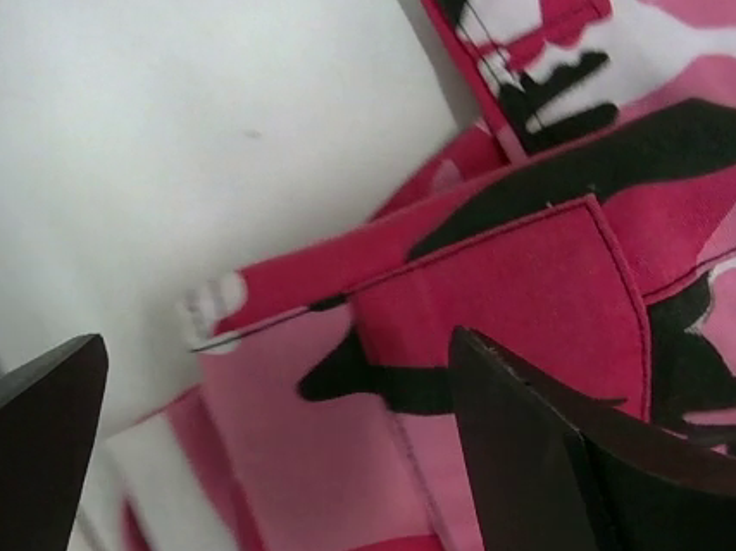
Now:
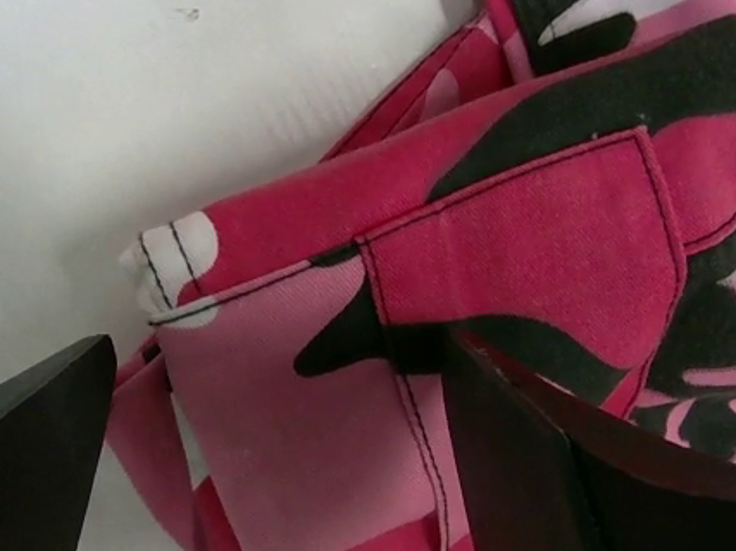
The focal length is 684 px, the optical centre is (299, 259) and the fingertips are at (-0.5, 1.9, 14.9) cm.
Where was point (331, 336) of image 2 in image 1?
[327, 368]
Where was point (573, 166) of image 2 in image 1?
[532, 230]
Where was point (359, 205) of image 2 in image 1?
[349, 265]
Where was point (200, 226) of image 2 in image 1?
[231, 281]
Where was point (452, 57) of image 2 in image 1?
[454, 150]
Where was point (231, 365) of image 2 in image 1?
[248, 386]
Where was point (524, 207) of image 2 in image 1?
[492, 265]
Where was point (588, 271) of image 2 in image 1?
[556, 319]
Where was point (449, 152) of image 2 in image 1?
[425, 223]
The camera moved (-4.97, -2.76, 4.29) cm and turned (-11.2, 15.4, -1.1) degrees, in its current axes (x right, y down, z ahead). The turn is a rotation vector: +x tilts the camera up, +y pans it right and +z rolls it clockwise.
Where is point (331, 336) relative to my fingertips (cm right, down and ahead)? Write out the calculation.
Same point in image 1: (327, 368)
Lens distortion: small
Corrected for the turn = (327, 368) rotated by (11.2, -15.4, 1.1) degrees = (140, 232)
Parallax in x = 140 - 331 = -191 px
Pixels from centre = 140 - 299 = -159 px
Depth = (focal length * move right - pixels from centre * move ahead) / parallax = (684 * (-4.97) - (-159) * 4.29) / (-191) = (-3399.48 - (-682.11)) / (-191) = -2717.37 / (-191) = 14.2 cm
Right of the camera = (x - centre x) * depth / focal length = (331 - 299) * 14.2 / 684 = 0.7 cm
Down from the camera = (y - centre y) * depth / focal length = (336 - 259) * 14.2 / 684 = 1.6 cm
Offset = (right, down, depth) - fingertips = (0.7, 1.6, 14.2) - (-0.5, 1.9, 14.9) = (1.2, -0.3, -0.7) cm
Would the fingertips close on that exact spot? yes
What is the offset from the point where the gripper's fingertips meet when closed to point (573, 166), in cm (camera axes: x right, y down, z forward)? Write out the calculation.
Same point in image 1: (532, 230)
Lens distortion: small
Corrected for the turn = (532, 230) rotated by (11.2, -15.4, 1.1) degrees = (344, 100)
Parallax in x = 344 - 573 = -229 px
Pixels from centre = 344 - 299 = 45 px
Depth = (focal length * move right - pixels from centre * move ahead) / parallax = (684 * (-4.97) - 45 * 4.29) / (-229) = (-3399.48 - 193.05) / (-229) = -3592.53 / (-229) = 15.7 cm
Right of the camera = (x - centre x) * depth / focal length = (573 - 299) * 15.7 / 684 = 6.3 cm
Down from the camera = (y - centre y) * depth / focal length = (166 - 259) * 15.7 / 684 = -2.1 cm
Offset = (right, down, depth) - fingertips = (6.3, -2.1, 15.7) - (-0.5, 1.9, 14.9) = (6.8, -4.0, 0.8) cm
Would the fingertips close on that exact spot? no
